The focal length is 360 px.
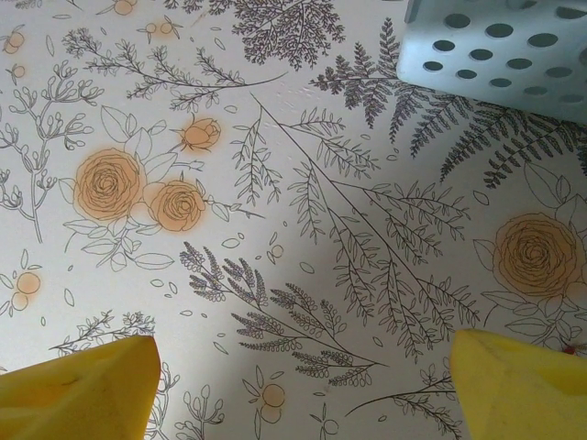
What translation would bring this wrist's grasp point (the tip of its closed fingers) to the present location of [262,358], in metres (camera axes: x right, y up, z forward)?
(-0.018, -0.031, 0.075)

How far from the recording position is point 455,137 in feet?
0.576

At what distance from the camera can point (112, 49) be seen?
0.200 meters

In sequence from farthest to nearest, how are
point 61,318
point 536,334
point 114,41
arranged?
1. point 114,41
2. point 61,318
3. point 536,334

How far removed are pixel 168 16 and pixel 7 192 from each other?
0.131 m

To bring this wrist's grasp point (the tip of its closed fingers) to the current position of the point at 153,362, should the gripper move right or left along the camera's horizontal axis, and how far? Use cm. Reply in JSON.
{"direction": "left", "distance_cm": 3.9}

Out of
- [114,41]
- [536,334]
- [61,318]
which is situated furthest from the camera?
[114,41]

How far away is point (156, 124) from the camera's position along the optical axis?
190mm

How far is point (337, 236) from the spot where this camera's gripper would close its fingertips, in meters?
0.086

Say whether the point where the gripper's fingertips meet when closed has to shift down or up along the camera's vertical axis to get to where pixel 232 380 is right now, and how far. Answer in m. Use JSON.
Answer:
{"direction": "down", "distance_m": 0.042}

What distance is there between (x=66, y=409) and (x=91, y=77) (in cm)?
19.3

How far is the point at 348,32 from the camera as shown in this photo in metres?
0.188

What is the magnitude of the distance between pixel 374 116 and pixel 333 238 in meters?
0.065

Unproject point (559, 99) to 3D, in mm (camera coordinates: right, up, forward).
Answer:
(113, 52, 153)

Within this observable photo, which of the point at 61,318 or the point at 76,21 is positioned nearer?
the point at 61,318

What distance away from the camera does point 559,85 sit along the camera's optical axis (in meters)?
0.143

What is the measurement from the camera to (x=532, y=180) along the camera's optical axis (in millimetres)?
169

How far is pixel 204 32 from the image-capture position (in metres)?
0.196

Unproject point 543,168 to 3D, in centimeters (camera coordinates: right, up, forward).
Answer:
(11.8, 2.5, 17.0)

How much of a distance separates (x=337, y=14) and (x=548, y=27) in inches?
4.28

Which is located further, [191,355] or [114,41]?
[114,41]

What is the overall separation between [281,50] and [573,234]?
0.170 meters

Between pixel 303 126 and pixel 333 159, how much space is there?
2.4 centimetres

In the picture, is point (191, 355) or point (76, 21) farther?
point (76, 21)

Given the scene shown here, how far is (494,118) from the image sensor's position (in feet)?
0.575

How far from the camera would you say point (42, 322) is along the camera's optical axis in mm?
181

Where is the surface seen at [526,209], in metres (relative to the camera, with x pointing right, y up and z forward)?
(0.109, 0.005, 0.168)
